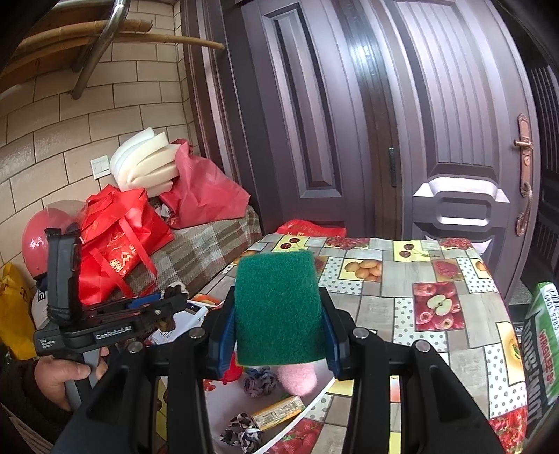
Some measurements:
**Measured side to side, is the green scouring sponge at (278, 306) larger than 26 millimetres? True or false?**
true

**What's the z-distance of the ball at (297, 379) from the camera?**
277 millimetres

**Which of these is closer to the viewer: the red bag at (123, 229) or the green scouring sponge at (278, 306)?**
the green scouring sponge

